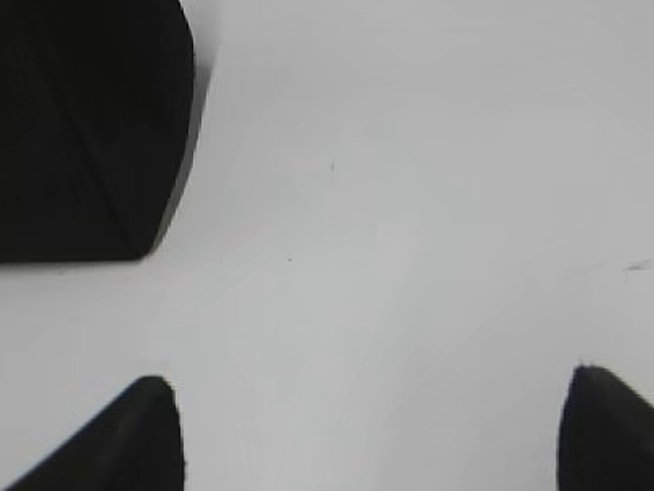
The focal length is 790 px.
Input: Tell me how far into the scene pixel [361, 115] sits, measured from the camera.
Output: 45.7 cm.
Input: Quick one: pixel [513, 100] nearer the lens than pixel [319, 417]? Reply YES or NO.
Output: NO.
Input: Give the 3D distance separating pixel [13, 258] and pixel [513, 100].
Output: 28.0 cm.
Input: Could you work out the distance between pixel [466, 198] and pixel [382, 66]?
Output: 11.4 cm.
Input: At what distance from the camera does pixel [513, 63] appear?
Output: 46.9 cm.
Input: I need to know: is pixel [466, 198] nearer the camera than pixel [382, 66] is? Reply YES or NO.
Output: YES.
